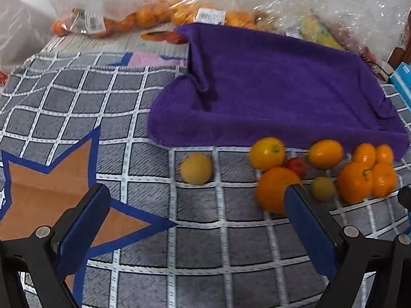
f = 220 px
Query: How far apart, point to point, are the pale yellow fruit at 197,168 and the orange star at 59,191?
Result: roughly 12.8 centimeters
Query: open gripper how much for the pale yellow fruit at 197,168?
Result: roughly 3.1 centimeters
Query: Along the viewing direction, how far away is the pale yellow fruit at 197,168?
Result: roughly 18.1 centimeters
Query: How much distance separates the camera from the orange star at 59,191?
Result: roughly 16.3 centimeters
